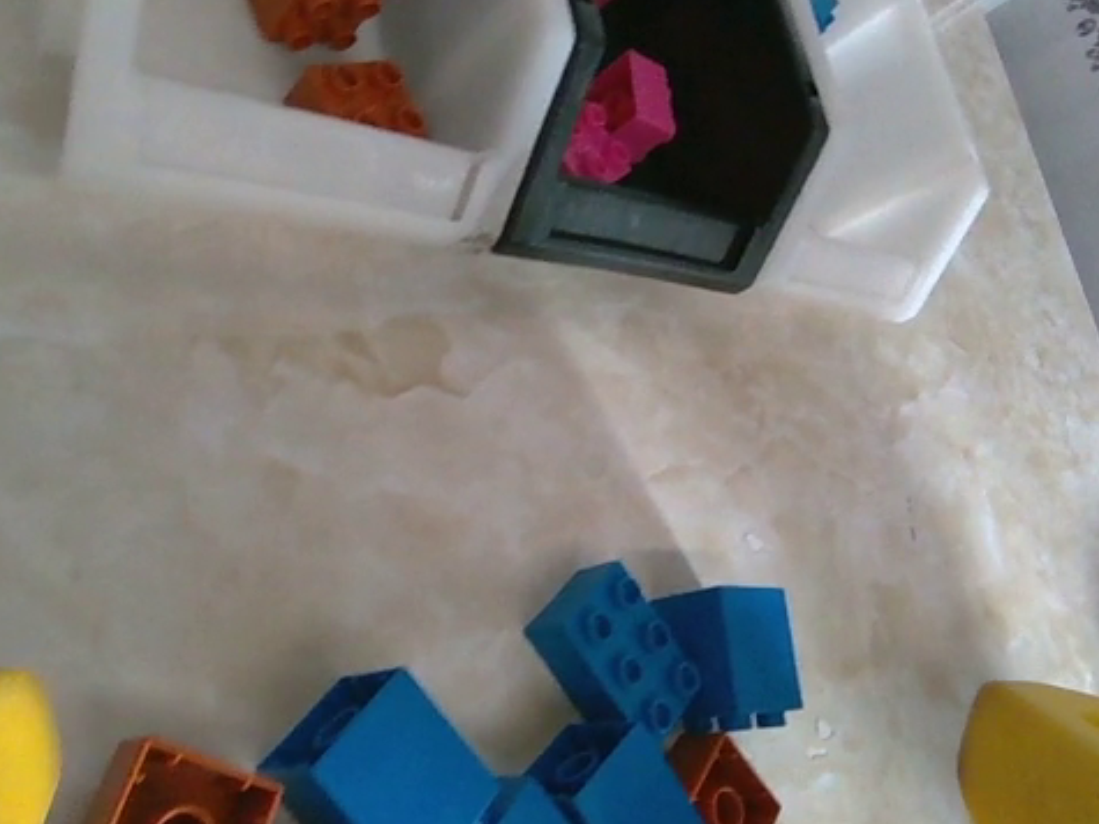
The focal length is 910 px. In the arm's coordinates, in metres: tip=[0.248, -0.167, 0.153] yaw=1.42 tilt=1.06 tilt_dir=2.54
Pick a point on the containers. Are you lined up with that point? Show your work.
Containers: pixel (239, 177)
Where the gripper would land if lowered straight down: (134, 770)
Error right in the image ≈ -0.004 m
Error up in the image ≈ 0.135 m
Image right, in the arm's axes = (cos(yaw), sin(yaw)) = (cos(1.42), sin(1.42)) = (0.150, 0.989)
Image up, in the arm's axes = (-sin(yaw), cos(yaw)) = (-0.989, 0.150)
Move = error right × image right + error up × image up = -0.004 × (0.150, 0.989) + 0.135 × (-0.989, 0.150) = (-0.134, 0.016) m
New position = tip + move = (0.248, -0.167) + (-0.134, 0.016) = (0.114, -0.151) m
Distance to move = √((-0.134)² + 0.016²) = 0.135 m
Lined up (within 0.02 m)? 0.135 ≥ 0.02, so no
